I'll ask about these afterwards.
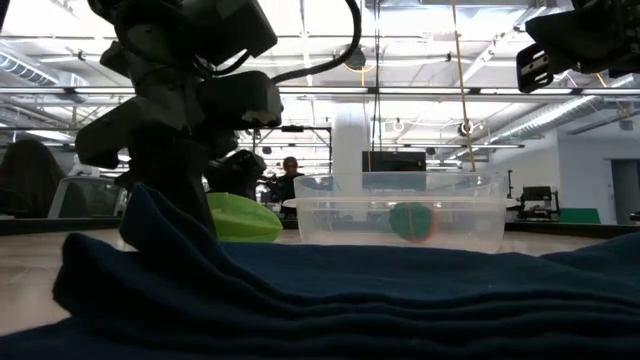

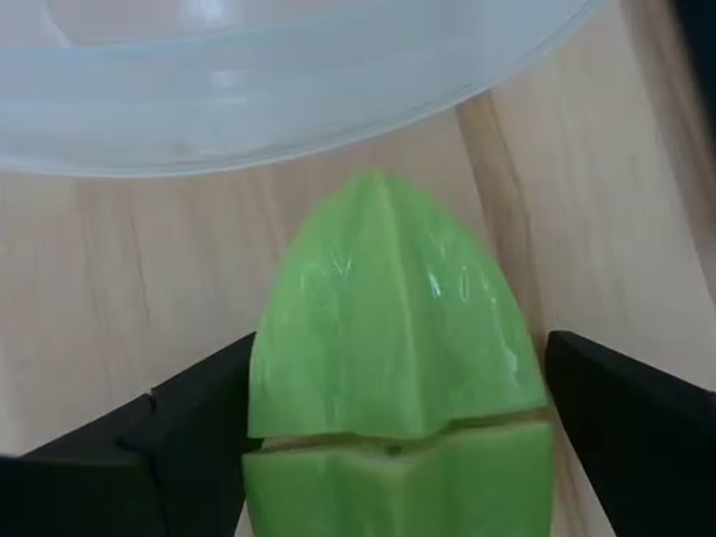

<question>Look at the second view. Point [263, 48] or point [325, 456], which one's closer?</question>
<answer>point [325, 456]</answer>
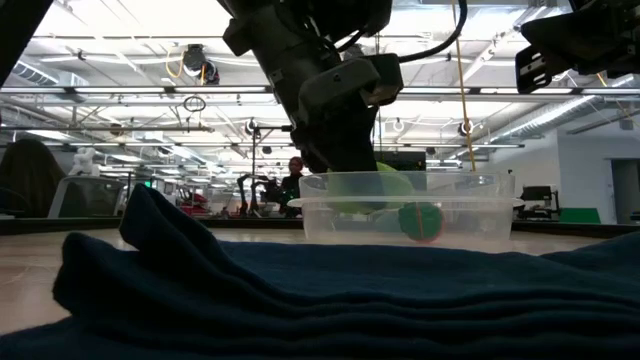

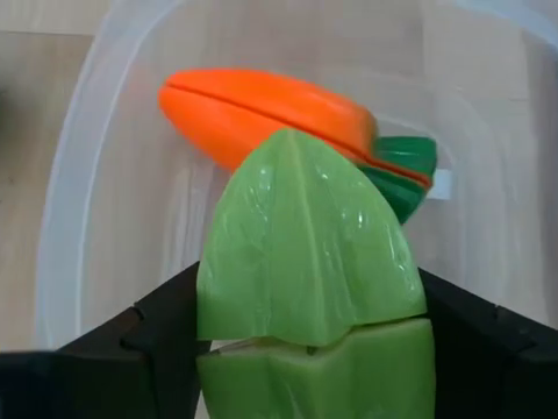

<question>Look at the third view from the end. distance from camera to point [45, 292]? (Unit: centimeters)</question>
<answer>10.0 cm</answer>
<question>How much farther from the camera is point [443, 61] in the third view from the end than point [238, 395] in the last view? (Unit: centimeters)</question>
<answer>3.0 cm</answer>
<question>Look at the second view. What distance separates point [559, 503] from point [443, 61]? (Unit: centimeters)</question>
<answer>9.5 cm</answer>
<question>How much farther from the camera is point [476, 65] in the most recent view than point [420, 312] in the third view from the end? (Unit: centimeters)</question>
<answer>7.2 cm</answer>
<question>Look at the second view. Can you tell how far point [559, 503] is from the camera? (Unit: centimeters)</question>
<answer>9.5 cm</answer>
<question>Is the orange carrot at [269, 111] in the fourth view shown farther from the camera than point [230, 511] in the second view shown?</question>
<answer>yes</answer>
